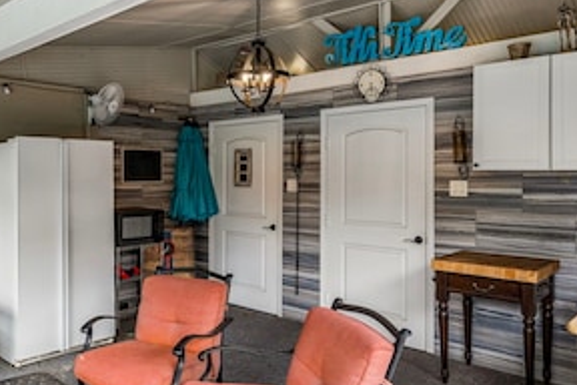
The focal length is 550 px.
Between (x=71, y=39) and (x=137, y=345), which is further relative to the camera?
(x=71, y=39)

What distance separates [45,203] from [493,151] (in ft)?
10.5

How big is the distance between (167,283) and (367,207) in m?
2.21

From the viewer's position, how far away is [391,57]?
4820 millimetres

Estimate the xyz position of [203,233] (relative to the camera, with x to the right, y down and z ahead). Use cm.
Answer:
(-98, 46, 612)

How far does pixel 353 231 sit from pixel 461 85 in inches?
56.2

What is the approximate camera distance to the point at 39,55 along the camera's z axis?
452 cm

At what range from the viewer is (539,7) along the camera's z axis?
4550 mm

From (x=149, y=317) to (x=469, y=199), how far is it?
8.47ft

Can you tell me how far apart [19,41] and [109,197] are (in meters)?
1.78

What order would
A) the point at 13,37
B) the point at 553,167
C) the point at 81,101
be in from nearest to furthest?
the point at 13,37 < the point at 553,167 < the point at 81,101

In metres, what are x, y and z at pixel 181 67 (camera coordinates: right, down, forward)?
(-1.19, -1.37, 5.93)

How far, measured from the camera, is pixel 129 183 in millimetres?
5307

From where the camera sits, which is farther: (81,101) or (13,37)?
(81,101)

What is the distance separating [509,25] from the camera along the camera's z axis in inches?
187

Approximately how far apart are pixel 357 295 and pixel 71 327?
2.44 meters

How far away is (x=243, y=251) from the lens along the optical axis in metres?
5.83

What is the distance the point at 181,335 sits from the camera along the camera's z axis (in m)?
3.15

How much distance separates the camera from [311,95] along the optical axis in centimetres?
525

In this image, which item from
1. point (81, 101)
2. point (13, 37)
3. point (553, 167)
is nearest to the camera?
point (13, 37)

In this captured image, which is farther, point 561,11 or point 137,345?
point 561,11

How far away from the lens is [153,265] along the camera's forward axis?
5512 mm

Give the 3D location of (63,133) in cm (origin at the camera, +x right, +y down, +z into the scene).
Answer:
(-207, -55, 478)
